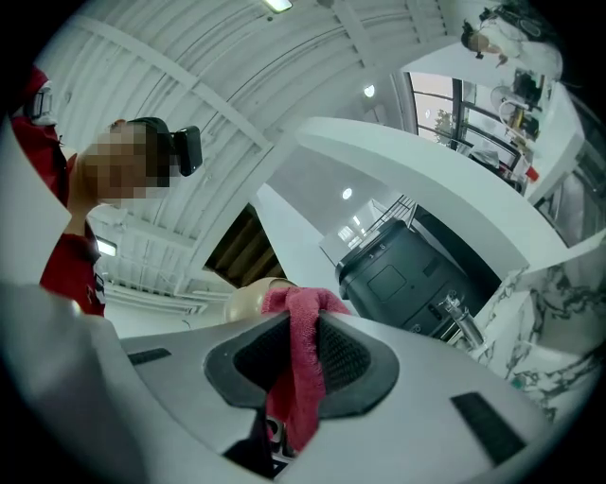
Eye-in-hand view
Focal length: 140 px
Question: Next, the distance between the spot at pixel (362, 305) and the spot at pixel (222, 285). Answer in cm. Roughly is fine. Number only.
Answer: 309

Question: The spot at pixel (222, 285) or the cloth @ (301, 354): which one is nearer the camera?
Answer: cloth @ (301, 354)

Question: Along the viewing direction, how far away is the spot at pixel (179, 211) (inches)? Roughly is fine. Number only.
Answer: 60

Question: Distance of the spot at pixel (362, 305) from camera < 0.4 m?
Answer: No

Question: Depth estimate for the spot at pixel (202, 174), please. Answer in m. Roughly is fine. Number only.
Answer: 1.40

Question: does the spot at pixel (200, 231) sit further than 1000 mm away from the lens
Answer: Yes

